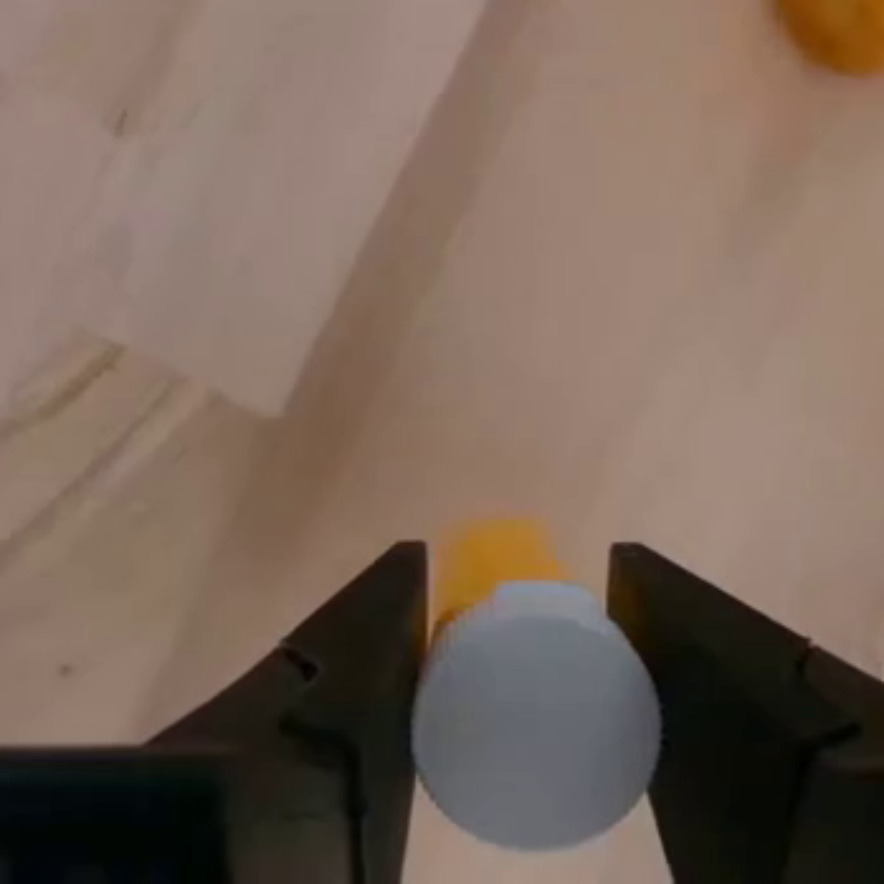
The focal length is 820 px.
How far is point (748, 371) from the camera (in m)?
0.17
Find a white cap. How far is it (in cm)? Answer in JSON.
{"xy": [538, 697], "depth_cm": 8.0}
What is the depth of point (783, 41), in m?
0.17
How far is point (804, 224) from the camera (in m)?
0.17
